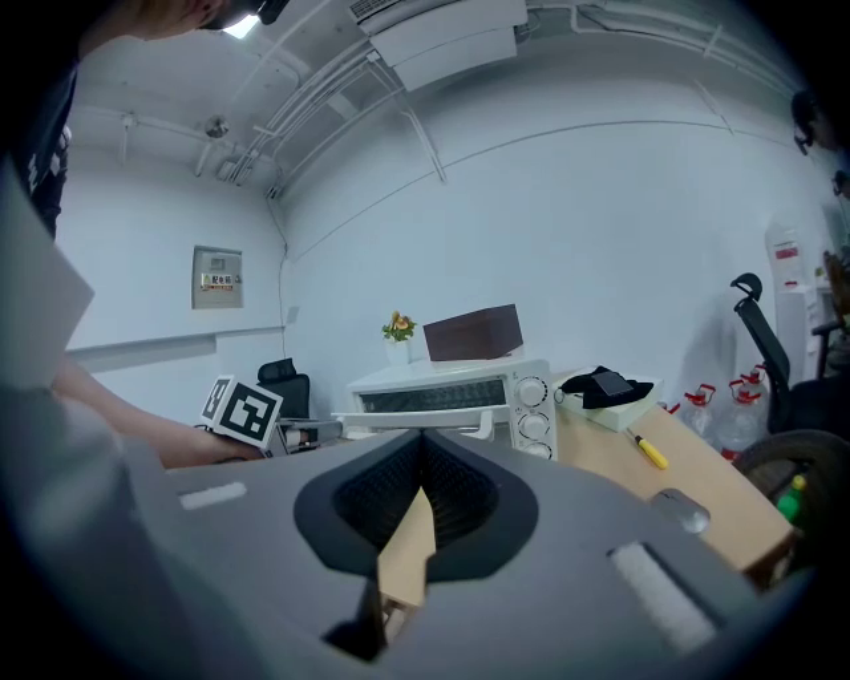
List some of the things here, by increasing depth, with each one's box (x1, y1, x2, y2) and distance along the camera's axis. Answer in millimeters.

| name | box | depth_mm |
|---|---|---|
| brown box | [424, 304, 523, 361] | 373 |
| black cloth | [559, 367, 653, 409] | 450 |
| black office chair | [258, 359, 311, 418] | 1395 |

